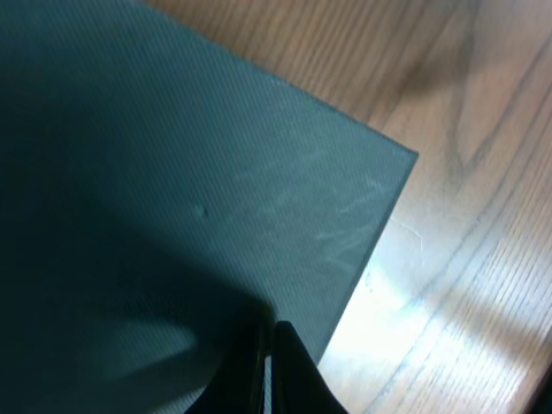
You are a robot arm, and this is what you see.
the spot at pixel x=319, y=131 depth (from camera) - 90 mm
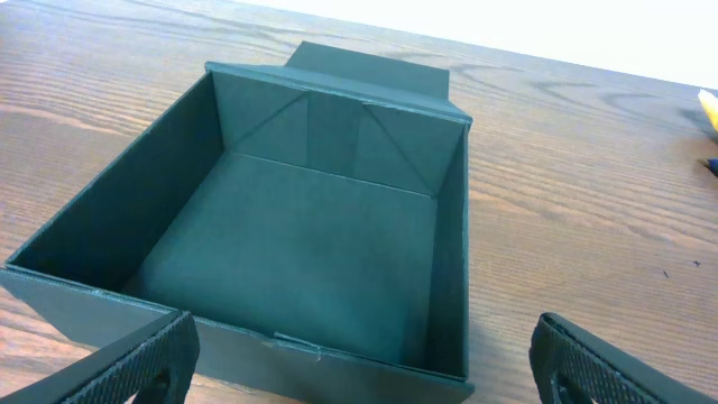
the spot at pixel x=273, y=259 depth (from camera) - 258 mm
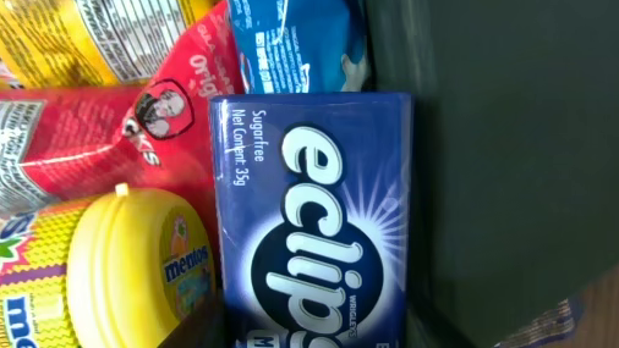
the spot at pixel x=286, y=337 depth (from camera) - 77 mm
